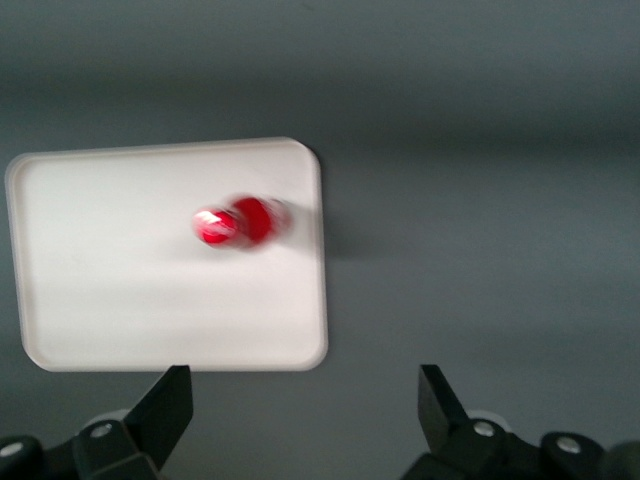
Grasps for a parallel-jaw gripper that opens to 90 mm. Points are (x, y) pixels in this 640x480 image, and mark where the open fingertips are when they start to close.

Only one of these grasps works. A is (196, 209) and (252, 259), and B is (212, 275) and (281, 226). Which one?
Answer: A

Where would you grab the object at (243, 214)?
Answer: [[231, 193], [247, 259]]

